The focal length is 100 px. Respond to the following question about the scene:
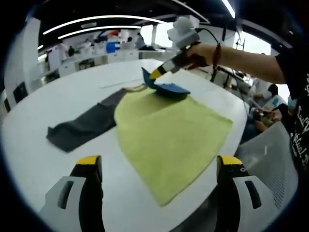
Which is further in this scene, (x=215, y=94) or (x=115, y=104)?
(x=215, y=94)

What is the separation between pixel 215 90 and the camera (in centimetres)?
58.7

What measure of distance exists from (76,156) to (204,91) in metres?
0.63

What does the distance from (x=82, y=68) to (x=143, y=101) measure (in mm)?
4708

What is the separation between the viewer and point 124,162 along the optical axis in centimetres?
19.0

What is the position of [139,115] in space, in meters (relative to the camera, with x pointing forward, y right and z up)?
(0.309, -0.058, -0.004)

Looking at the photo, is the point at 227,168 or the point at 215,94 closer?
the point at 227,168

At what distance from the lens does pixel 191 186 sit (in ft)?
0.52

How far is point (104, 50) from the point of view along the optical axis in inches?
69.50

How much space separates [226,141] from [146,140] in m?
0.24

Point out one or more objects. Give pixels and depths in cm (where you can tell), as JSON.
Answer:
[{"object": "grey chair", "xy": [270, 155]}, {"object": "lifted blue garment", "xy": [167, 88]}, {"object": "round white table", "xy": [39, 159]}, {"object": "dark grey cloth", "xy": [87, 126], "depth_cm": 24.4}, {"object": "yellow-green cloth", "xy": [169, 130], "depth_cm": 27.7}]

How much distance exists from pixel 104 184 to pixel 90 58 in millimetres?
2379

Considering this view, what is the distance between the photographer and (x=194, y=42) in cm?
19.1

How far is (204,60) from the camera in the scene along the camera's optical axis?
0.712 feet

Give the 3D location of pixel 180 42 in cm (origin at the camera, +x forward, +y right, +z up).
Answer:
(19.2, 5.0, 16.5)

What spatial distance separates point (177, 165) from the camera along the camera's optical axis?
0.652 feet

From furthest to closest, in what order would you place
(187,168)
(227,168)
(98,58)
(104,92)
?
(98,58) > (104,92) > (187,168) > (227,168)

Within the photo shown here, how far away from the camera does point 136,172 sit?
178mm
